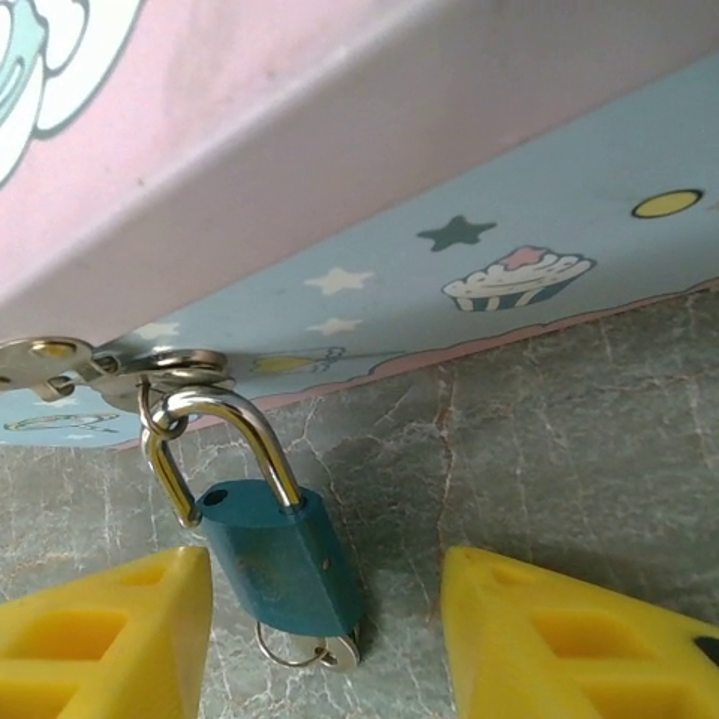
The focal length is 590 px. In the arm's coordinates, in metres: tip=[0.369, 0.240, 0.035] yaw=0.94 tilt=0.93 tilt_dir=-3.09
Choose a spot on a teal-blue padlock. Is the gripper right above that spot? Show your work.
Teal-blue padlock: at (283, 562)
Spot straight below the gripper: (328, 574)
Gap right in the picture ≈ -0.006 m
Gap up in the picture ≈ 0.002 m
Picture right, in the arm's axes = (cos(yaw), sin(yaw)) = (cos(0.94), sin(0.94)) = (0.590, 0.808)
Picture up, in the arm's axes = (-sin(yaw), cos(yaw)) = (-0.808, 0.590)
Move = gap right × picture right + gap up × picture up = -0.006 × (0.590, 0.808) + 0.002 × (-0.808, 0.590) = (-0.005, -0.004) m
Goal = tip + move = (0.369, 0.240) + (-0.005, -0.004) = (0.364, 0.236) m
Distance to move = √((-0.005)² + (-0.004)²) = 0.006 m
Lined up (within 0.02 m)? 0.006 < 0.02, so yes
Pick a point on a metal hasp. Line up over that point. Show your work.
Metal hasp: at (141, 364)
Spot straight below the gripper: (328, 574)
Gap right in the picture ≈ -0.005 m
Gap up in the picture ≈ 0.029 m
Picture right, in the arm's axes = (cos(yaw), sin(yaw)) = (cos(0.94), sin(0.94)) = (0.590, 0.808)
Picture up, in the arm's axes = (-sin(yaw), cos(yaw)) = (-0.808, 0.590)
Move = gap right × picture right + gap up × picture up = -0.005 × (0.590, 0.808) + 0.029 × (-0.808, 0.590) = (-0.026, 0.013) m
Goal = tip + move = (0.369, 0.240) + (-0.026, 0.013) = (0.343, 0.253) m
Distance to move = √((-0.026)² + 0.013²) = 0.029 m
Lined up already (within 0.02 m)? 0.029 ≥ 0.02, so no
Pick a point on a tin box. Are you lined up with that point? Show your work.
Tin box: at (471, 135)
Spot straight below the gripper: (328, 574)
Gap right in the picture ≈ 0.049 m
Gap up in the picture ≈ 0.037 m
Picture right, in the arm's axes = (cos(yaw), sin(yaw)) = (cos(0.94), sin(0.94)) = (0.590, 0.808)
Picture up, in the arm's axes = (-sin(yaw), cos(yaw)) = (-0.808, 0.590)
Move = gap right × picture right + gap up × picture up = 0.049 × (0.590, 0.808) + 0.037 × (-0.808, 0.590) = (-0.001, 0.061) m
Goal = tip + move = (0.369, 0.240) + (-0.001, 0.061) = (0.368, 0.301) m
Distance to move = √((-0.001)² + 0.061²) = 0.061 m
Lined up (within 0.02 m)? 0.061 ≥ 0.02, so no
